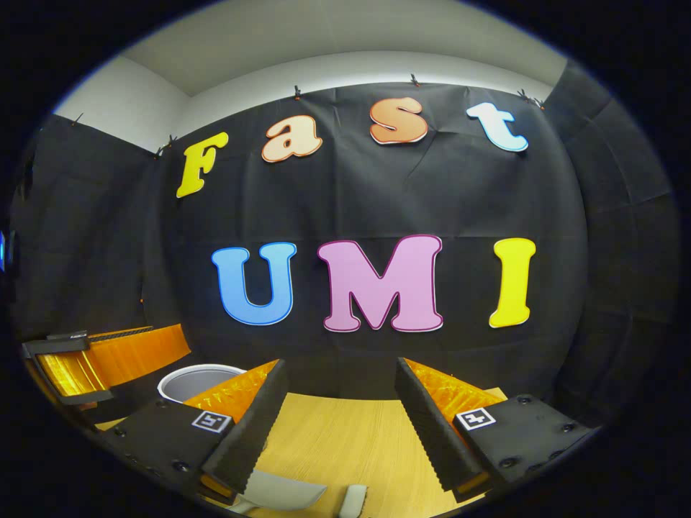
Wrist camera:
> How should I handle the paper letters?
Hold them gently by the edges so they don't bend or tear.
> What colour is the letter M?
The letter M is pinkish purple with a darker outline.
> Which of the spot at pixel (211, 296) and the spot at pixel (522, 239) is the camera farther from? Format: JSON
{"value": "spot at pixel (211, 296)"}
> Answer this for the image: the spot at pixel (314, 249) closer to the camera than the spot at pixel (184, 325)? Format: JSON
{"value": true}
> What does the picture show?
A fisheye view shows a two-fingered gripper over a wooden table, facing a black cloth backdrop with colourful letters spelling "Fast UMI".
